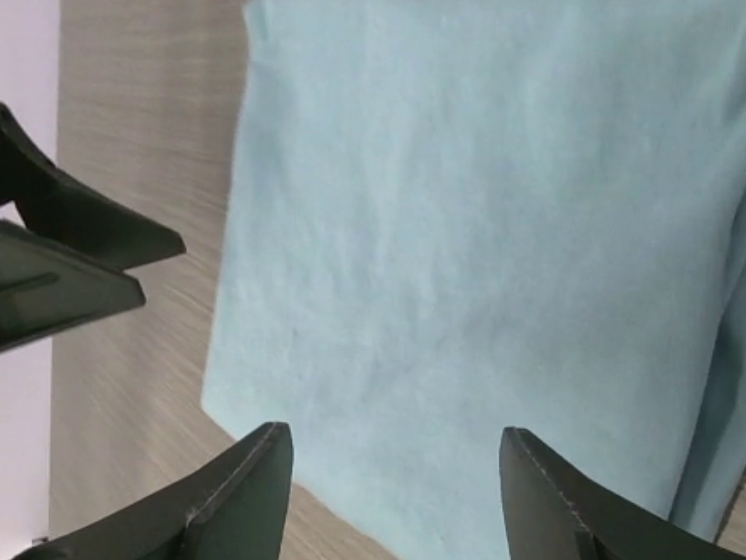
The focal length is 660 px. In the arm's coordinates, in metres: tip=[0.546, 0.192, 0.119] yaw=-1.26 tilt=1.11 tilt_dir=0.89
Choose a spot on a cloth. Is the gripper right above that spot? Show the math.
Cloth: pixel (563, 207)
Going straight down, the gripper lands at: (577, 415)
Error right in the picture ≈ -0.004 m
Error up in the picture ≈ 0.063 m
Picture right, in the arm's axes = (cos(yaw), sin(yaw)) = (cos(-1.26), sin(-1.26)) = (0.306, -0.952)
Picture up, in the arm's axes = (-sin(yaw), cos(yaw)) = (0.952, 0.306)
Move = error right × picture right + error up × picture up = -0.004 × (0.306, -0.952) + 0.063 × (0.952, 0.306) = (0.059, 0.023) m
Target = tip + move = (0.546, 0.192) + (0.059, 0.023) = (0.605, 0.215) m
Length of the move = √(0.059² + 0.023²) = 0.063 m
Lined up (within 0.02 m)? 0.063 ≥ 0.02, so no
